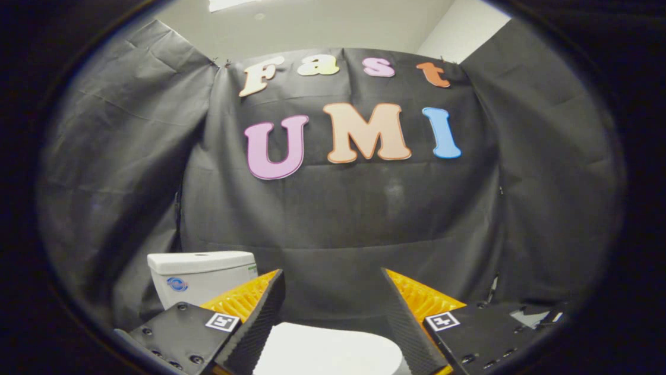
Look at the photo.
Please report the distance between the lens and the tank at (x=201, y=273). Answer in a sentence.
The tank at (x=201, y=273) sits about 15.0 inches away.
depth of the spot at pixel (x=409, y=233)
Answer in a sentence.
I'd estimate 28.4 inches.
distance camera the spot at pixel (x=477, y=200)
Tell me briefly.
28.6 inches, roughly.
What depth would a depth sensor at the camera report for the spot at pixel (x=366, y=100)? Tell me briefly.
31.9 inches.
Work out whether the spot at pixel (x=498, y=249) or the spot at pixel (x=220, y=71) is the more distant one. Tell me briefly.
Farther: the spot at pixel (x=220, y=71)
Could you work out the distance between the tank at (x=201, y=273) and the spot at pixel (x=376, y=269)? Tell me briefly.
roughly 24.7 inches
Estimate the true distance between the spot at pixel (x=220, y=71) and the spot at pixel (x=498, y=249). Tell me briefly.
Roughly 79.8 inches in a straight line.
